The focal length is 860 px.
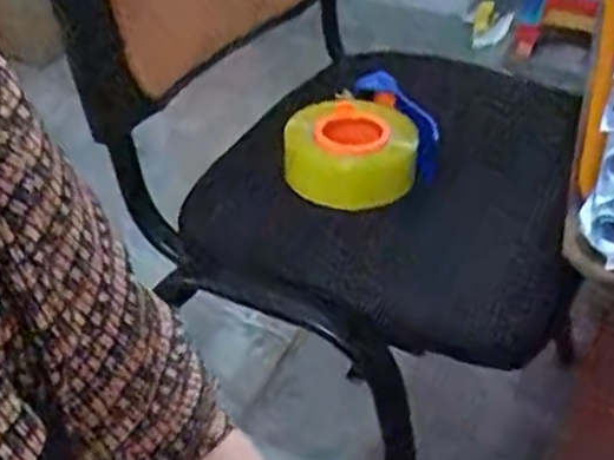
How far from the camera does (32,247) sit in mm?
251

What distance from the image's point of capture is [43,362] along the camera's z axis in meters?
0.271

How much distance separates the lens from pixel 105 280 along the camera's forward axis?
0.303 m

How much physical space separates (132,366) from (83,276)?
0.043m

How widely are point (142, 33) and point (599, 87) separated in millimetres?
472

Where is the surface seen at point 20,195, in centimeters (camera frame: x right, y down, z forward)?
(-8.2, -1.0, 24.7)

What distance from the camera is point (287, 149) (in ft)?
2.935

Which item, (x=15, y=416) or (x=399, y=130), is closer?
(x=15, y=416)

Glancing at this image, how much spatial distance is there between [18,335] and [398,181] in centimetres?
62.1

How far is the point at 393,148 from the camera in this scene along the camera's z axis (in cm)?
86.9

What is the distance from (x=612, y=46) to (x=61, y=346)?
1.553ft

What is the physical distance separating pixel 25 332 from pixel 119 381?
2.27 inches

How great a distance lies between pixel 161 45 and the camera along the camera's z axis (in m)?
0.894

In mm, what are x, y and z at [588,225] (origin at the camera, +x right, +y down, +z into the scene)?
(207, -3, 629)

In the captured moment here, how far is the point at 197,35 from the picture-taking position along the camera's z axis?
2.958ft

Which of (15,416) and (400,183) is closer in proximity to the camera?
(15,416)

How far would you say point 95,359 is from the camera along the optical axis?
0.293 meters

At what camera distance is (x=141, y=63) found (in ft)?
2.955

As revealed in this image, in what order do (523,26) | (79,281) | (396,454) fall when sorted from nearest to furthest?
1. (79,281)
2. (396,454)
3. (523,26)

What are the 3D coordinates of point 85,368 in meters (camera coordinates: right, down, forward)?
(-0.075, 0.047, 0.290)

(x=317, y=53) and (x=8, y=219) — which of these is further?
(x=317, y=53)

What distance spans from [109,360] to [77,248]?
4.2 cm

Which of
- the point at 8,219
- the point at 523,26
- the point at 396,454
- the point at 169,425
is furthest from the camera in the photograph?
the point at 523,26
